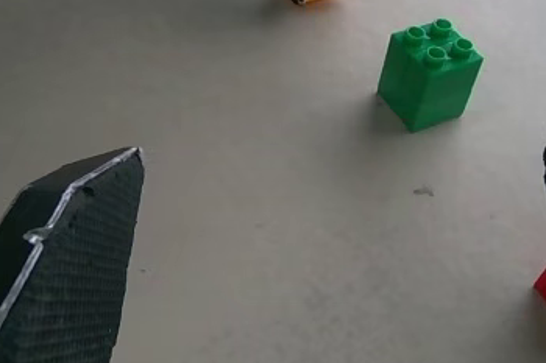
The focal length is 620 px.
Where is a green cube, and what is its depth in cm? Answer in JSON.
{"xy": [432, 66], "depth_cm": 26.1}
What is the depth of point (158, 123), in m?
0.270
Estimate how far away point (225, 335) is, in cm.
20.7
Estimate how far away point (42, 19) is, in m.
0.312
